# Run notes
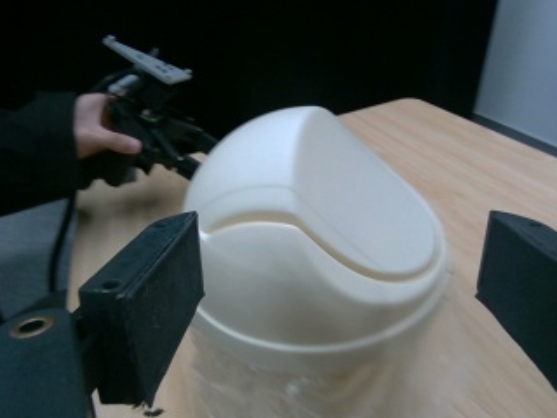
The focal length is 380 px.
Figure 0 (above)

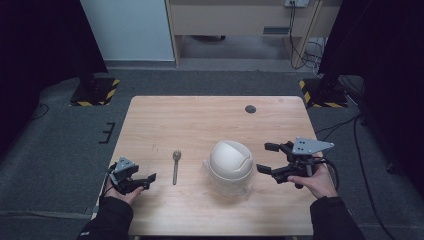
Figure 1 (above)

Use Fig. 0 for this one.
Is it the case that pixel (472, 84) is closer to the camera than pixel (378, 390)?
No.
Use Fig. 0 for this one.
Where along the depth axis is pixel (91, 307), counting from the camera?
6.4 centimetres.
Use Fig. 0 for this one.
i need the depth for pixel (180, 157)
42.3 centimetres.
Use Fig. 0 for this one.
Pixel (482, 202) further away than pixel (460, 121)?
No.
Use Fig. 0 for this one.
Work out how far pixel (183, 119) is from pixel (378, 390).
38.5 centimetres.
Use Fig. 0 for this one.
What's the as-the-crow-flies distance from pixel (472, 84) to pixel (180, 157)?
136.1 centimetres.
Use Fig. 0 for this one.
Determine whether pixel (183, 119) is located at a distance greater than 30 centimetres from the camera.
Yes.
